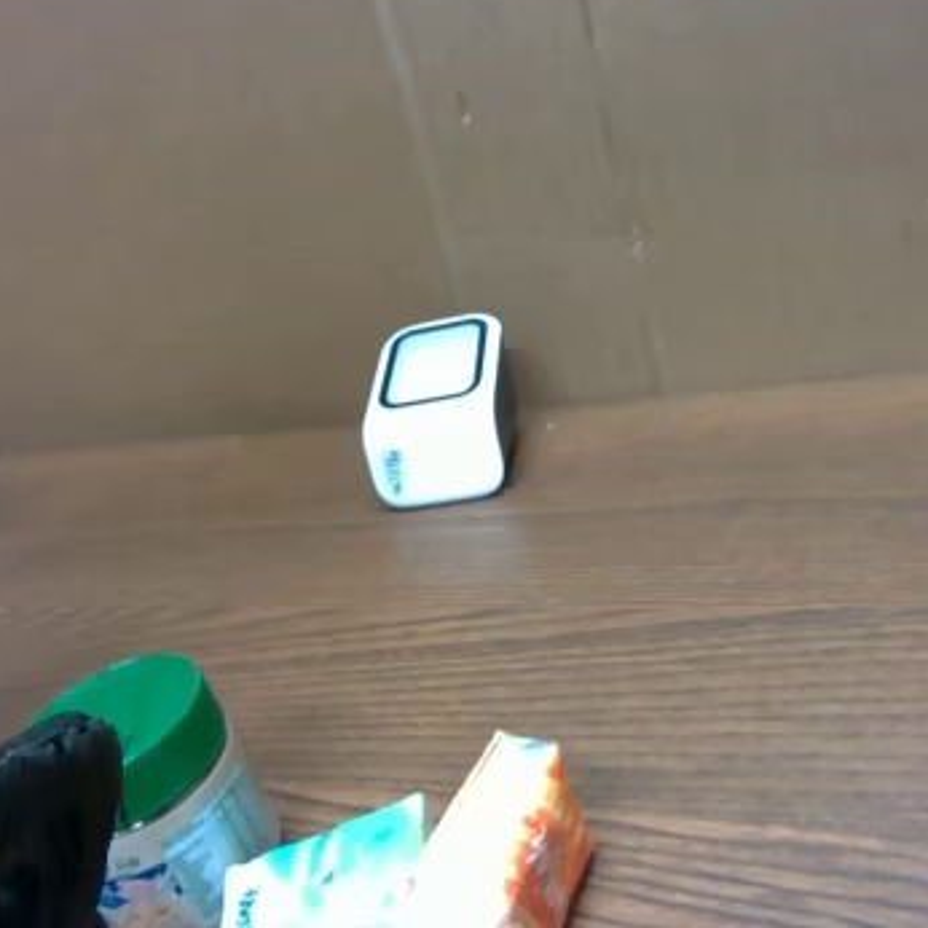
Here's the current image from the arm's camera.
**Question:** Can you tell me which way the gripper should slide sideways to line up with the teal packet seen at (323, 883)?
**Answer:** left

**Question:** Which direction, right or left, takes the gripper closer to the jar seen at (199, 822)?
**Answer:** left

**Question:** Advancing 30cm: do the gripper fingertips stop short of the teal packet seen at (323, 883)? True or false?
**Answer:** false

